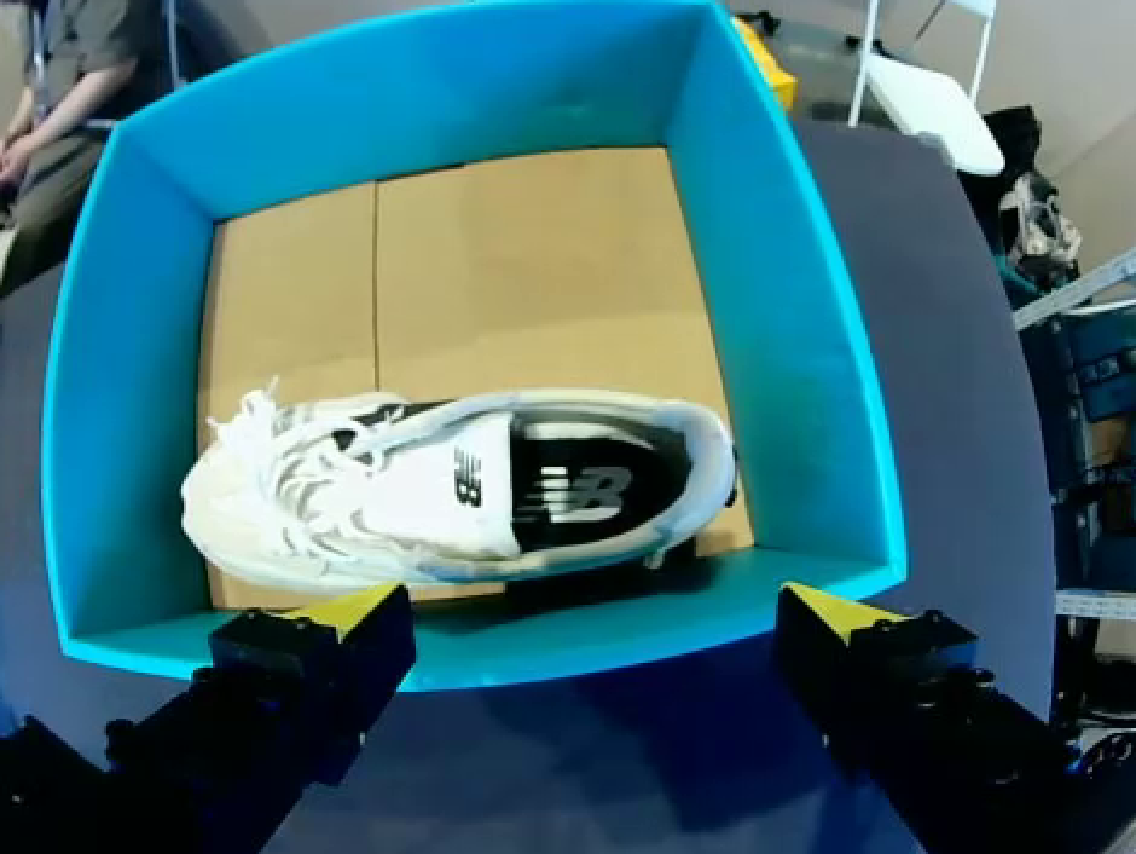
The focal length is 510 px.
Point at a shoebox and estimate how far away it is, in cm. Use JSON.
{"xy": [530, 260], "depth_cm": 31.2}
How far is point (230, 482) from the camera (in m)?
0.195
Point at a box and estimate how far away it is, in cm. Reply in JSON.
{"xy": [445, 88], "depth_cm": 24.8}
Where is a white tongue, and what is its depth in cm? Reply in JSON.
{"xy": [441, 494], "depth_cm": 18.1}
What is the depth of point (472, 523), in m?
0.176
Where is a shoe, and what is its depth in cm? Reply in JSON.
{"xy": [503, 487], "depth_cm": 17.6}
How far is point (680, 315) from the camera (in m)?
0.314
